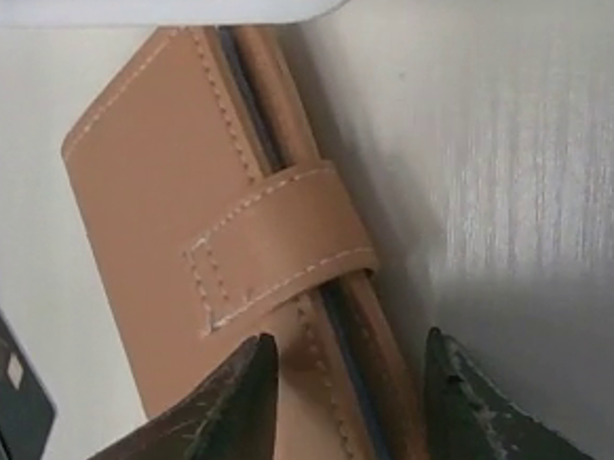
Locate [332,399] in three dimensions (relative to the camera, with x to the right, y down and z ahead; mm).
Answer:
(5, 29, 142)

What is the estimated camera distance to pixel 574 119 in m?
0.124

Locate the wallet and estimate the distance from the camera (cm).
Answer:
[171, 201], 17.2 cm

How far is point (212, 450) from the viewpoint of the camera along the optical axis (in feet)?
0.305

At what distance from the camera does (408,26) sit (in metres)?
0.145

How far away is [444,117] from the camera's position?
14.2cm

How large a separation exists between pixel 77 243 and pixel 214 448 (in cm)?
16.4

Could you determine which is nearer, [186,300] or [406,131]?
[406,131]

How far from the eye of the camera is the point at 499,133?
0.134 meters

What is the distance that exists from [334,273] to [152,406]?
0.067 meters

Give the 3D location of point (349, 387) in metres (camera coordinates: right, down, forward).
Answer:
(0.007, 0.027, 0.142)

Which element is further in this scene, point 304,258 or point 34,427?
point 34,427

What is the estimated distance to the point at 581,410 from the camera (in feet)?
0.422

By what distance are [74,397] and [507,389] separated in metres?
0.163

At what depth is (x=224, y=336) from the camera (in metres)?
0.162

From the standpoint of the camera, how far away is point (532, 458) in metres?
0.088

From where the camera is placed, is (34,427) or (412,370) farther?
(34,427)

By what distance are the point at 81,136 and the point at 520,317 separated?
0.374ft
